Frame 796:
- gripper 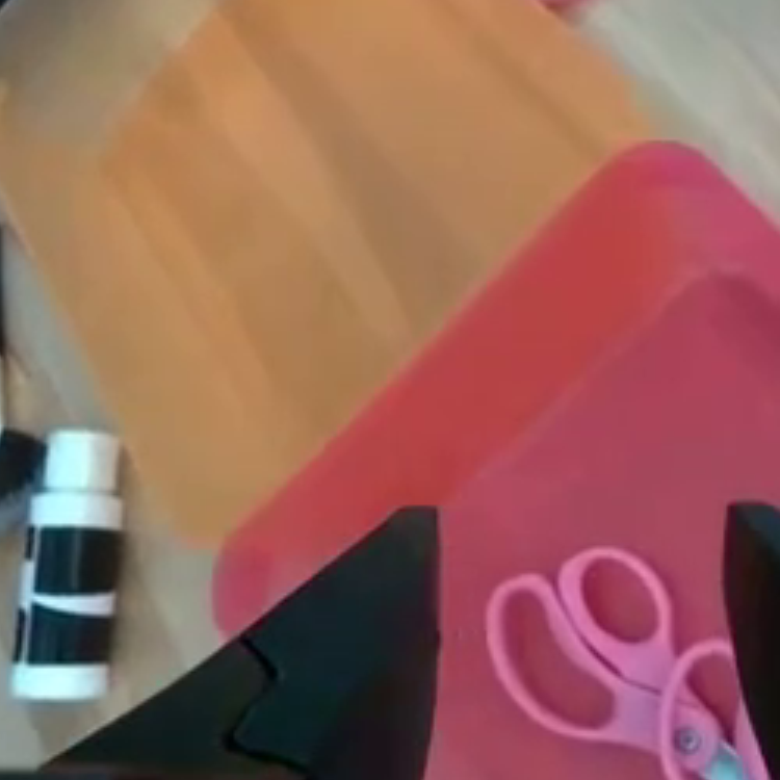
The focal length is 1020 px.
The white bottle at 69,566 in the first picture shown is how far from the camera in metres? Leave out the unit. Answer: 0.373
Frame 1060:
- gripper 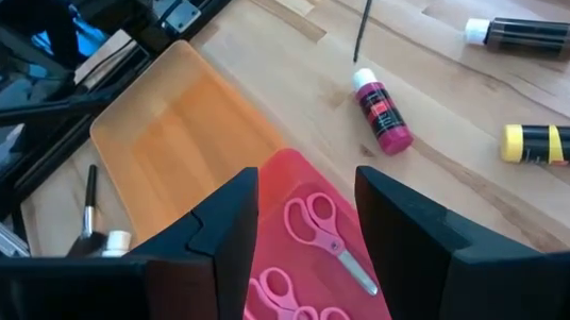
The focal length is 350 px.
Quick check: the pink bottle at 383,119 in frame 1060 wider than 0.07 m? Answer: Nope
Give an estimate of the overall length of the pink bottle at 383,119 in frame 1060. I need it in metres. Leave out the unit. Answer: 0.104
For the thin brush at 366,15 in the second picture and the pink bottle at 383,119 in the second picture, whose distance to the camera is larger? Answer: thin brush
